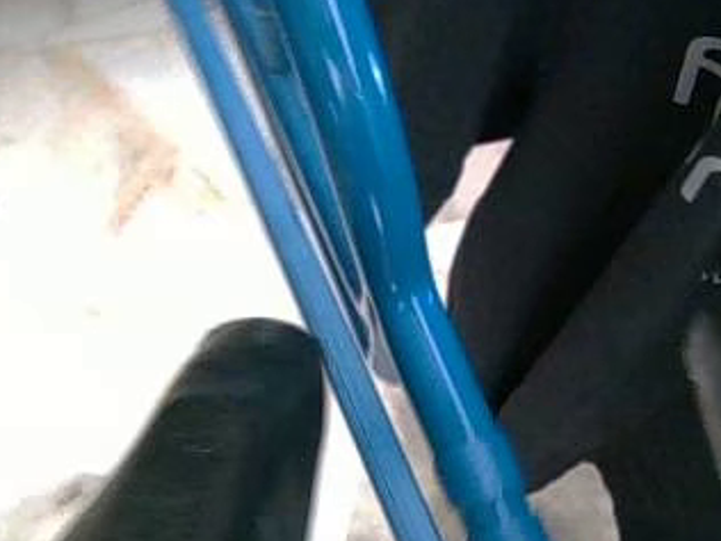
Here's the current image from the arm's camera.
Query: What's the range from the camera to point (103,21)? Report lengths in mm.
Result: 1132 millimeters
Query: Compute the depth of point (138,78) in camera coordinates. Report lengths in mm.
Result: 1089 millimeters
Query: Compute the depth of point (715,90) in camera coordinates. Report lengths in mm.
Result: 297 millimeters
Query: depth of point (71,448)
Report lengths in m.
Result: 0.869 meters
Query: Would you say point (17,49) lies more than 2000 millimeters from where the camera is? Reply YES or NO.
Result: NO
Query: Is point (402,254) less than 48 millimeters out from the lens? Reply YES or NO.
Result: NO
